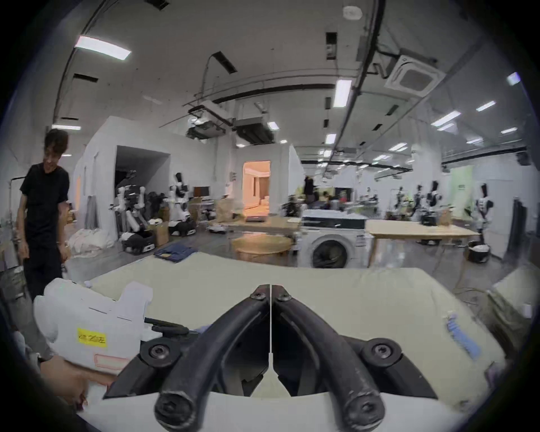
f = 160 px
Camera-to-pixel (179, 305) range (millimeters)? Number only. 536
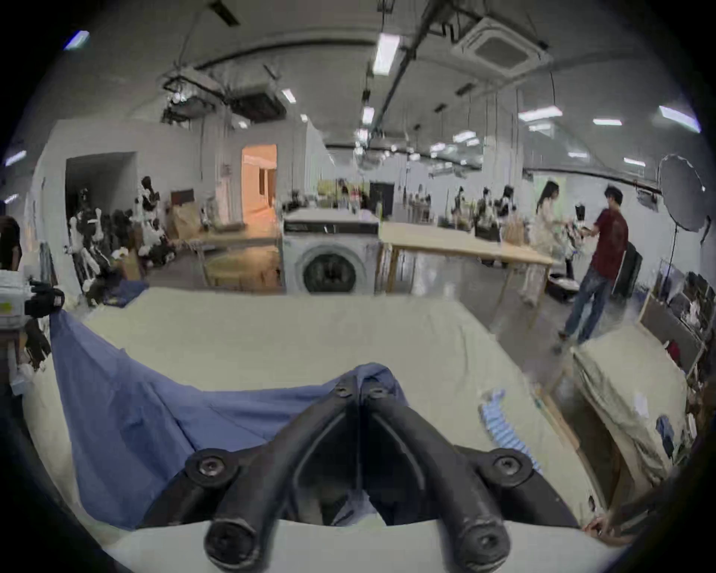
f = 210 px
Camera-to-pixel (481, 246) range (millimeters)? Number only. 1437
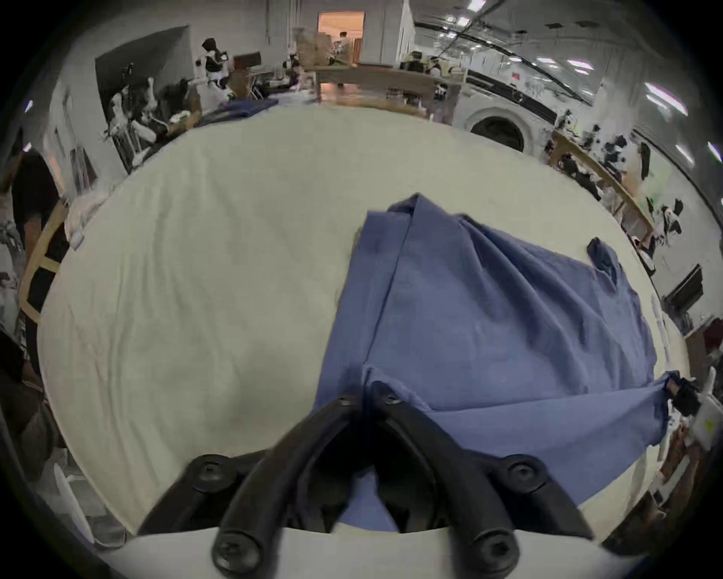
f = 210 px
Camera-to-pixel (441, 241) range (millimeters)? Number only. 208
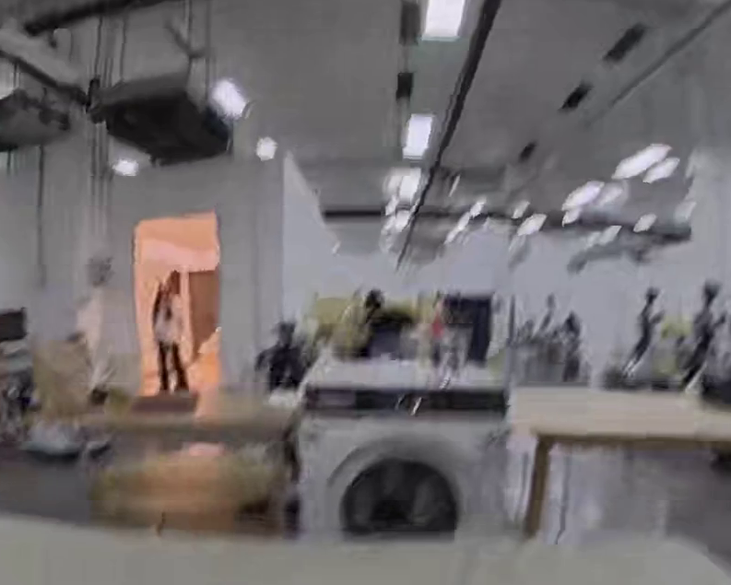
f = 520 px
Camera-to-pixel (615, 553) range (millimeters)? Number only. 905
